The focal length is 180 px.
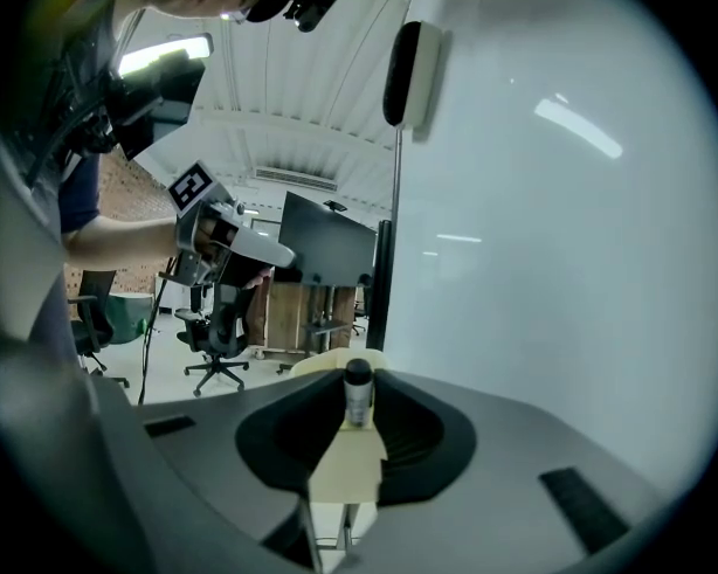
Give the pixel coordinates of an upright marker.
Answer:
[358, 396]

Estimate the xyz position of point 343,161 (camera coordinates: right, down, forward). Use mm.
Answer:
(-259, -2038, 2498)

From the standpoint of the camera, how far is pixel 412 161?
15.2 cm

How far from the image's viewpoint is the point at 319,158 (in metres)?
2.416

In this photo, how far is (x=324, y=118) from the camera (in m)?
1.580

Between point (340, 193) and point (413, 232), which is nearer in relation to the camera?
point (413, 232)

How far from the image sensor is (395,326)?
0.574 feet

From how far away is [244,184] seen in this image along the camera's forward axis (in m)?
2.624

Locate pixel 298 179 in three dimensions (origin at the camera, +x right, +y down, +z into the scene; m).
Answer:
(-1.009, -1.791, 2.578)

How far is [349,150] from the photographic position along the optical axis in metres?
1.954

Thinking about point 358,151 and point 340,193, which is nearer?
point 358,151

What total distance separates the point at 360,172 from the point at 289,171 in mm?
1226

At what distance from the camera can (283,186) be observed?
2.685 m

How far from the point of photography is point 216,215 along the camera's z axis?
17.1 cm

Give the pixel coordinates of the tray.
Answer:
[323, 361]

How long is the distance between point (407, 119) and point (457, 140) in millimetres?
71

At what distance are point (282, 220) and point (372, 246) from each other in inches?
46.56

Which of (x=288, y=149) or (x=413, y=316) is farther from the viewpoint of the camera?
(x=288, y=149)

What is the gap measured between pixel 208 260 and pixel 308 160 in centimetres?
314.6
